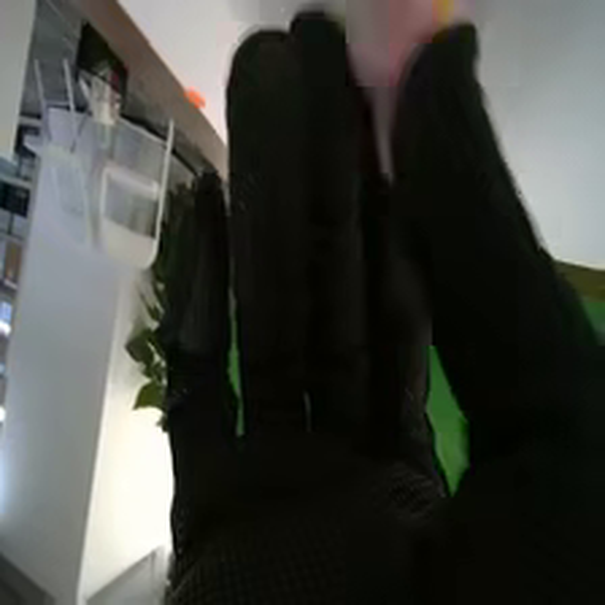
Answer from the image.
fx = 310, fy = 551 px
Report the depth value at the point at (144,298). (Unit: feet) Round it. Roughly 8 feet from the viewpoint.
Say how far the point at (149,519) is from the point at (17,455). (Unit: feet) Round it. The distance is about 3 feet.
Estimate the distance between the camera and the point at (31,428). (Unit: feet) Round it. About 8 feet from the camera.
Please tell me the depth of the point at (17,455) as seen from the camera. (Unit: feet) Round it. It's about 8 feet away.
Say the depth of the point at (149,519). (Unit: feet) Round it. Depth: 9 feet.
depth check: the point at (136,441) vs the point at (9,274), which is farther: That would be the point at (9,274).
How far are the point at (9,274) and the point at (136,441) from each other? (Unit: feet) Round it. Estimated: 7 feet.
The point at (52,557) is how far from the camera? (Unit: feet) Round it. About 8 feet.
